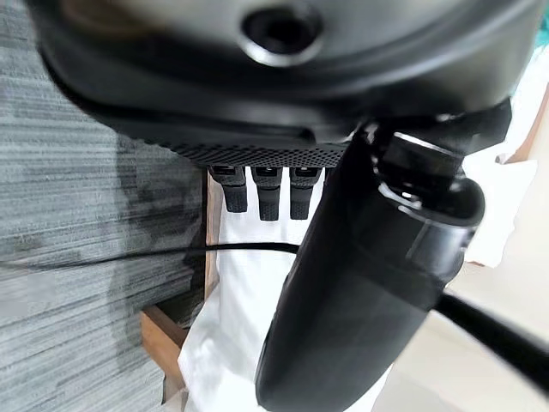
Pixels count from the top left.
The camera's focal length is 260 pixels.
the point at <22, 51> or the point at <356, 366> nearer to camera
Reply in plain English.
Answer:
Closer: the point at <356, 366>
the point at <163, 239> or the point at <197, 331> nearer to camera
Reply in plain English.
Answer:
Closer: the point at <197, 331>
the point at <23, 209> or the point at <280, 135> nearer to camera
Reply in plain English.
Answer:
Closer: the point at <280, 135>
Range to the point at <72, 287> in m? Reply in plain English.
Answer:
Its depth is about 0.67 m.
